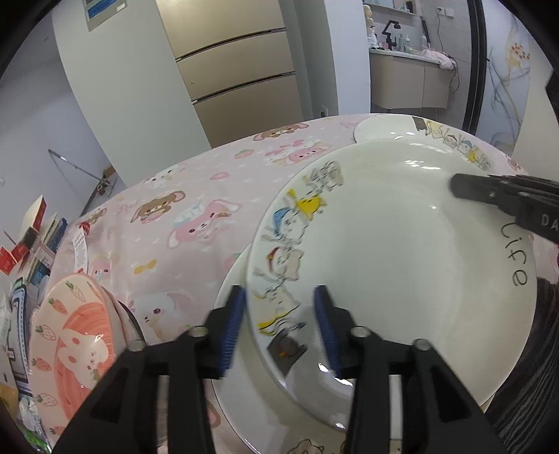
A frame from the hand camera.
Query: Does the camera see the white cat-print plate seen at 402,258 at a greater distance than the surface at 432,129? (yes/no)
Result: No
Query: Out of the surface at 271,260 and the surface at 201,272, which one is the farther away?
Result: The surface at 201,272 is deeper.
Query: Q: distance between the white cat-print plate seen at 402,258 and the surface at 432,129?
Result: Somewhere around 26.5 centimeters.
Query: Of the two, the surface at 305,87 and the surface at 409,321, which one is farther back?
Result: The more distant is the surface at 305,87.
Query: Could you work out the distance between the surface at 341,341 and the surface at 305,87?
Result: Looks like 172.5 centimeters.
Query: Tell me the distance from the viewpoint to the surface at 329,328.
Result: 8.0 centimeters or so.
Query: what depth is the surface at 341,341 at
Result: Looks like 7.1 centimeters.
